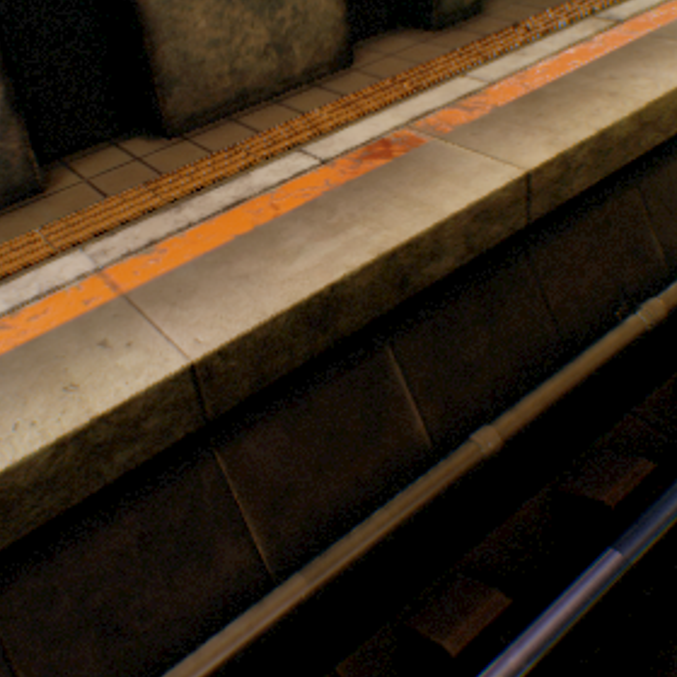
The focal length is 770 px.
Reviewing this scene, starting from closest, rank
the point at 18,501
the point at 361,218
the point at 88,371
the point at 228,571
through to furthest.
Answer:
the point at 18,501
the point at 88,371
the point at 228,571
the point at 361,218

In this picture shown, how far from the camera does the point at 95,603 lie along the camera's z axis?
3.19m

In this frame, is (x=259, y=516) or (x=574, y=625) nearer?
(x=574, y=625)

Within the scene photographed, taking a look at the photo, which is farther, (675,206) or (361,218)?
(675,206)

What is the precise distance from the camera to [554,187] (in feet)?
13.7

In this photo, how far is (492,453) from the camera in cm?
394

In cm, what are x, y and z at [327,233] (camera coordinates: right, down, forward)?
(-6, -52, 368)

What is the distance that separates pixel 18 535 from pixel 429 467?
183 cm

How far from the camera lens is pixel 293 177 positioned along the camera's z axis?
4.15 m

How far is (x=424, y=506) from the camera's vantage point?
3.76 meters

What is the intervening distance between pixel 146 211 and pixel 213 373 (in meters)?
1.25

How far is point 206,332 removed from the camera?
319 cm

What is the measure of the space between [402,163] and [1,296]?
215 cm

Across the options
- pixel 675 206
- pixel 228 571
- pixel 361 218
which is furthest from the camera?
pixel 675 206

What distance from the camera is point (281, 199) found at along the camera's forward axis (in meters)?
3.97

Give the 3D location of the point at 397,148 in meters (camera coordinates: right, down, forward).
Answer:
(0.33, -1.09, 4.28)

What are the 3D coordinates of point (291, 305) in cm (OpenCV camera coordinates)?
(-21, -16, 328)

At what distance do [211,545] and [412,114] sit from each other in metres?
2.67

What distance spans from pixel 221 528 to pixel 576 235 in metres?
2.53

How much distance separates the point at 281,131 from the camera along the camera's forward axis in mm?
4548

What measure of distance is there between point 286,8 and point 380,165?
4.83 ft

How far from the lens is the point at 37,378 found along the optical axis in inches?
121
